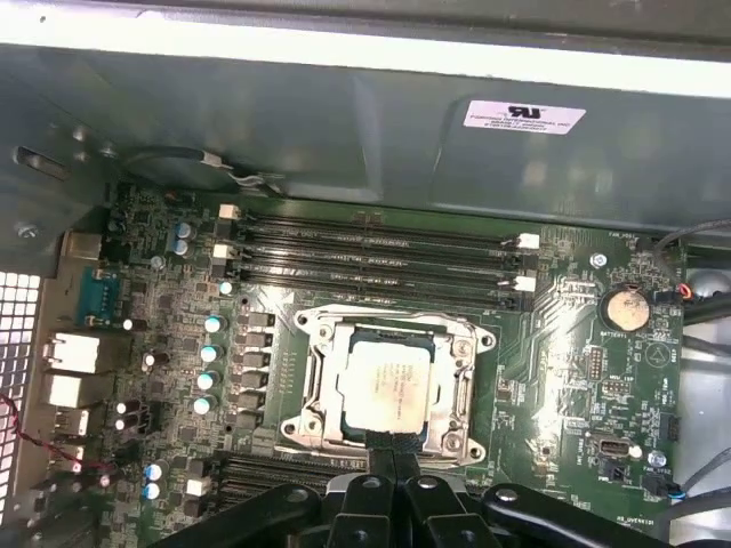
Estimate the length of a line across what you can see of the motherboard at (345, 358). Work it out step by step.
Physical span ≈ 28.8 cm
Opposite edges: (125, 366), (680, 348)
Span in the image = √((680 − 125)² + (366 − 348)²) = 555 px
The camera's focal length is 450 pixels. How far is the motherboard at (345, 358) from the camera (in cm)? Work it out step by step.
Depth = focal length × physical span / span in the image = 450 × 28.8 / 555 = 23.4 cm
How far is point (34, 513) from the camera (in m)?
0.211
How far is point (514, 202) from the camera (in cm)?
21.2
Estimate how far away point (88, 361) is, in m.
0.212
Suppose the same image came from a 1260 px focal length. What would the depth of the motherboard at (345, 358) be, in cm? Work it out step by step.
Depth = focal length × physical span / span in the image = 1260 × 28.8 / 555 = 65.4 cm
